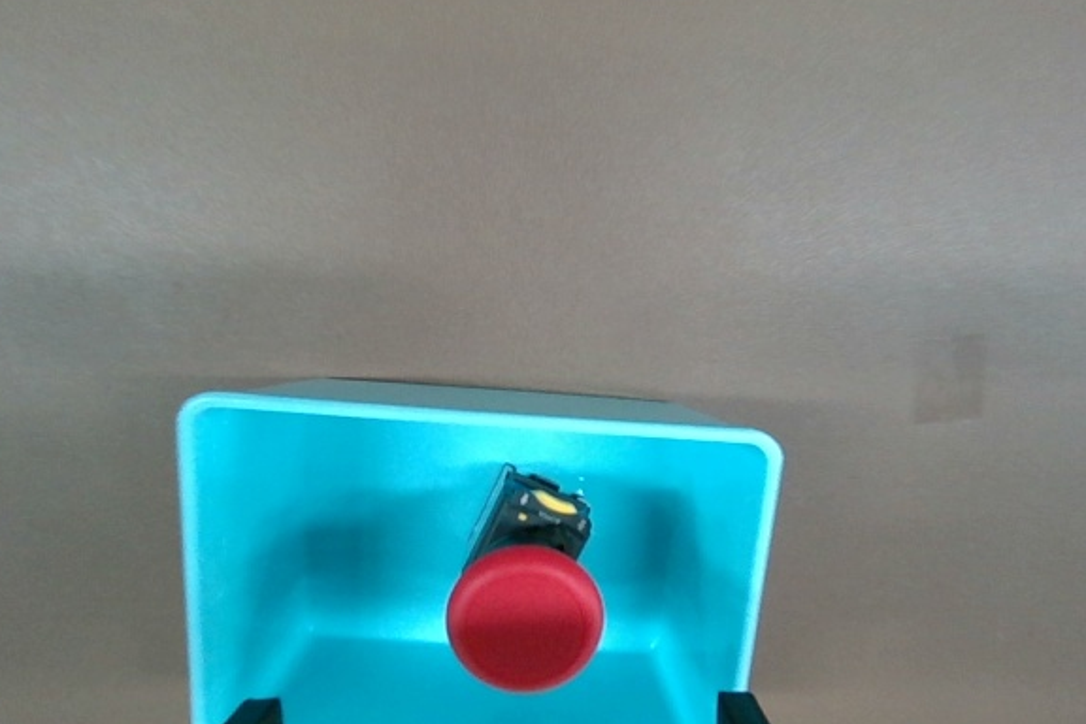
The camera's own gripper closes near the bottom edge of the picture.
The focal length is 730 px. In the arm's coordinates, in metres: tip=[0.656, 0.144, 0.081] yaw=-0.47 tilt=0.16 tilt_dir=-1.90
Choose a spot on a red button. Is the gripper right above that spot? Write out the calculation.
Red button: pixel (526, 621)
Where the gripper would land: (507, 675)
Error right in the picture ≈ 0.005 m
Error up in the picture ≈ 0.014 m
Picture right, in the arm's axes = (cos(yaw), sin(yaw)) = (cos(-0.47), sin(-0.47)) = (0.892, -0.453)
Picture up, in the arm's axes = (-sin(yaw), cos(yaw)) = (0.453, 0.892)
Move = error right × picture right + error up × picture up = 0.005 × (0.892, -0.453) + 0.014 × (0.453, 0.892) = (0.011, 0.010) m
Target = tip + move = (0.656, 0.144) + (0.011, 0.010) = (0.667, 0.154) m
Distance to move = √(0.011² + 0.010²) = 0.015 m
Lined up (within 0.02 m)? 0.015 < 0.02, so yes
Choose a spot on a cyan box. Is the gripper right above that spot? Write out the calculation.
Cyan box: pixel (244, 543)
Where the gripper would land: (507, 675)
Error right in the picture ≈ -0.073 m
Error up in the picture ≈ 0.023 m
Picture right, in the arm's axes = (cos(yaw), sin(yaw)) = (cos(-0.47), sin(-0.47)) = (0.892, -0.453)
Picture up, in the arm's axes = (-sin(yaw), cos(yaw)) = (0.453, 0.892)
Move = error right × picture right + error up × picture up = -0.073 × (0.892, -0.453) + 0.023 × (0.453, 0.892) = (-0.055, 0.054) m
Target = tip + move = (0.656, 0.144) + (-0.055, 0.054) = (0.601, 0.198) m
Distance to move = √((-0.055)² + 0.054²) = 0.077 m
Lined up (within 0.02 m)? 0.077 ≥ 0.02, so no
